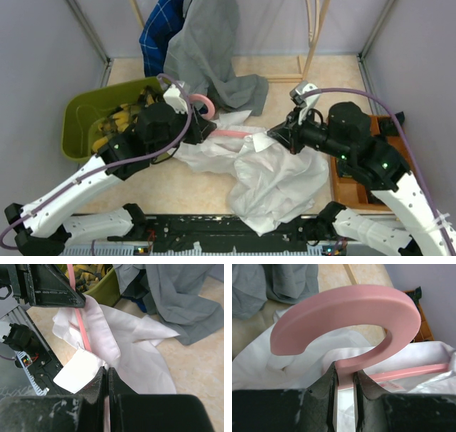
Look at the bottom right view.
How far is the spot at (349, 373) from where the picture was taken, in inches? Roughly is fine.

5 in

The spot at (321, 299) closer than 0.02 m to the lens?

No

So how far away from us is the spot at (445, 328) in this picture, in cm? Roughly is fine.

64 cm

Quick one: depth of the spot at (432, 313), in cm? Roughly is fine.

66 cm

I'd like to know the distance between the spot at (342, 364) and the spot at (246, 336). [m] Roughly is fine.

0.36 m

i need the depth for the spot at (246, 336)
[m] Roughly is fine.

0.36 m

